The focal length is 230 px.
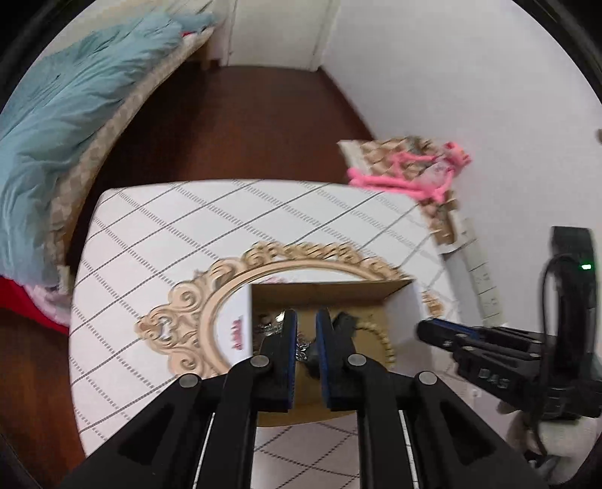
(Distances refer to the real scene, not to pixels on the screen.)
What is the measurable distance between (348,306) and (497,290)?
24.95 inches

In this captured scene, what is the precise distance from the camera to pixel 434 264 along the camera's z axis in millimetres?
338

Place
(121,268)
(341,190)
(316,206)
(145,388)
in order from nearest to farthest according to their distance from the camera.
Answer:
1. (145,388)
2. (121,268)
3. (316,206)
4. (341,190)

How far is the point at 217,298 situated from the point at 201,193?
0.510 ft

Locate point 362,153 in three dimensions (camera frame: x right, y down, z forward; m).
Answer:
(0.221, -0.380, 0.779)

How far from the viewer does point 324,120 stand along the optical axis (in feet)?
4.164

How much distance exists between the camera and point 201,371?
8.01 inches

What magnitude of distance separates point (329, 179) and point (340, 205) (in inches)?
28.89

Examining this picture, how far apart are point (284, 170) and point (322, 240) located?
77.1 centimetres

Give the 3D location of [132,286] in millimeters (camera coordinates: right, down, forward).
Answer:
(-204, 37, 221)

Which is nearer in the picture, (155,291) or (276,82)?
(155,291)

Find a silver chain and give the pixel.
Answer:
(301, 348)

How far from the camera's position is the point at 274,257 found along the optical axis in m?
0.281

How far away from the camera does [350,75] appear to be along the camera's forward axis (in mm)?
1264

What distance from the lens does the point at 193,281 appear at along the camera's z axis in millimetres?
244

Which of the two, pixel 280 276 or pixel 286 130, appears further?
pixel 286 130

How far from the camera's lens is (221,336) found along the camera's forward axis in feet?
0.742

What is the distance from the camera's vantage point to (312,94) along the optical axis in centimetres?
144.0
